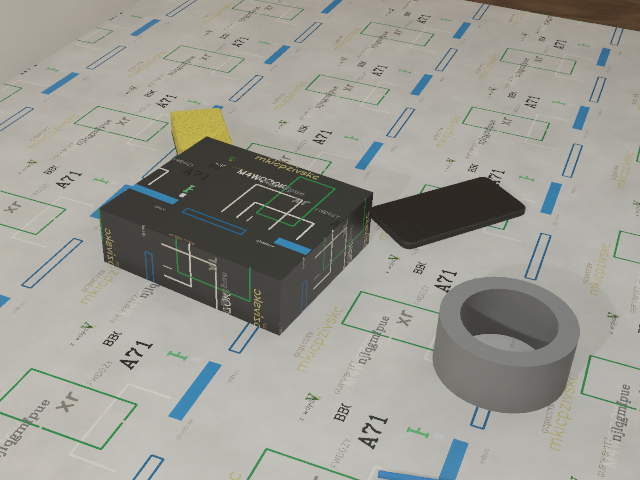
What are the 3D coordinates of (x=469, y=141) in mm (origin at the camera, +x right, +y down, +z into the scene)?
(170, -112, 1049)

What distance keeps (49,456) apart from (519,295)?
38.0 centimetres

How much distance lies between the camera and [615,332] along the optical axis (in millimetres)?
782

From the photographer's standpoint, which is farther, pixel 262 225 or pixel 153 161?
pixel 153 161

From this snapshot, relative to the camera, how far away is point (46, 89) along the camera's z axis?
1.111m

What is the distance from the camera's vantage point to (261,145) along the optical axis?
3.350 ft

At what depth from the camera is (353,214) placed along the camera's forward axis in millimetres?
816

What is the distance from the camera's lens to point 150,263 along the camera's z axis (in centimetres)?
79.9

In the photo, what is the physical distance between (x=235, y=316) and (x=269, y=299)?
0.047 metres

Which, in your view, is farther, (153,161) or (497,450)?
(153,161)

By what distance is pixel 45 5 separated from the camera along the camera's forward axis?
3.794ft

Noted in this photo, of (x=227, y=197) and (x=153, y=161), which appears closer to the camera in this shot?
(x=227, y=197)

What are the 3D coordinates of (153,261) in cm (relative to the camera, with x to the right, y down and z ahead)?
(-14.4, 1.9, 79.6)

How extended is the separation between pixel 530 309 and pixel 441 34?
0.658 m

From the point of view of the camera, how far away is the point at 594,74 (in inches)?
47.87

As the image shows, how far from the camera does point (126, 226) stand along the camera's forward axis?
79.1cm

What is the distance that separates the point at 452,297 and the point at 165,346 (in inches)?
9.21

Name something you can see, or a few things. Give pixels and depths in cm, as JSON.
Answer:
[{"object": "phone", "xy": [446, 212], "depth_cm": 91.0}]
